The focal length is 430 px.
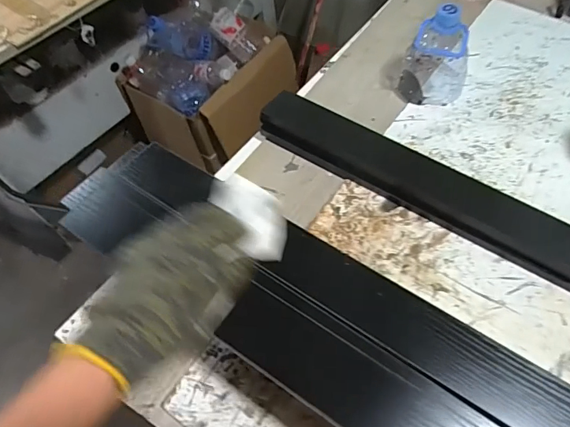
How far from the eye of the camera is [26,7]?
0.918 m

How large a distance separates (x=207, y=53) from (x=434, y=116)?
0.951m

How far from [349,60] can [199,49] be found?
783mm

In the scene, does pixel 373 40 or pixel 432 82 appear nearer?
pixel 432 82

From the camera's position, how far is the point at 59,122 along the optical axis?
1.333 metres

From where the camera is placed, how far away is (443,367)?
0.353 m

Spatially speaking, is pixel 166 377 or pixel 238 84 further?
pixel 238 84

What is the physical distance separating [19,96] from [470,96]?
1192 millimetres

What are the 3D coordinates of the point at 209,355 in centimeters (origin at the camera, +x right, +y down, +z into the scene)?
(-7.6, 14.8, 45.8)

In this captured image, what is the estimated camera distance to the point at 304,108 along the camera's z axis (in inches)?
27.30

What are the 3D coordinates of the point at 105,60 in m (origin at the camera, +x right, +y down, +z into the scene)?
(-0.529, -0.458, 1.378)

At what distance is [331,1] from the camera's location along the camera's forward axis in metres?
1.740

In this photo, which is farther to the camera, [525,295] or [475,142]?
[475,142]

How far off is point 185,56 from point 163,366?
116.7 cm

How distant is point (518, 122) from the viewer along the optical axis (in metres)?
0.601

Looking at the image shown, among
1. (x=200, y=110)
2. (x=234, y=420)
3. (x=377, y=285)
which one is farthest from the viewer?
(x=200, y=110)

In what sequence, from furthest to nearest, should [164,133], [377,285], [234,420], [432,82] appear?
[164,133], [432,82], [234,420], [377,285]

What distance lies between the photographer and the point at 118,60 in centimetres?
141.0

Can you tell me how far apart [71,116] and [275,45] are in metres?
0.644

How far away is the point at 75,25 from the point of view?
0.915 m

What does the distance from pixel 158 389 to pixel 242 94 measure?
1027mm

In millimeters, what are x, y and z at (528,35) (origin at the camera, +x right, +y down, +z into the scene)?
(413, -303, 702)

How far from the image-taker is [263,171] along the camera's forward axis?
1.960 feet
